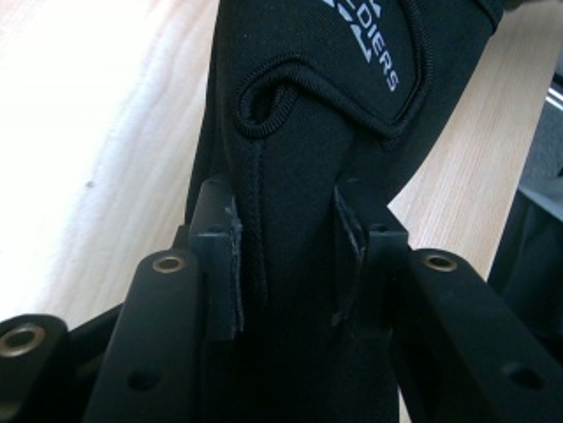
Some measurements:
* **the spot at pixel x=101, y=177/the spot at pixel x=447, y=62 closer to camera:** The spot at pixel x=447, y=62.
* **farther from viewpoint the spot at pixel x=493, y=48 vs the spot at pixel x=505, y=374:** The spot at pixel x=493, y=48.
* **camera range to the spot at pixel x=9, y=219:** 18.8 cm.
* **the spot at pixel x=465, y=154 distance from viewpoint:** 25.8 cm.
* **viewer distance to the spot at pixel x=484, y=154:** 26.1 cm.
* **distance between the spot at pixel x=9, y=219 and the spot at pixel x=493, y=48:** 32.7 cm.
